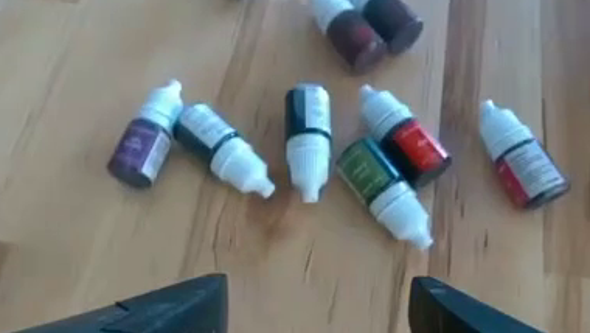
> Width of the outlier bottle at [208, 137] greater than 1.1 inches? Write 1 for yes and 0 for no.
0
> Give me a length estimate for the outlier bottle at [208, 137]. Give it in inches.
2
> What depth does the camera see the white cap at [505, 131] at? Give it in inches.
8
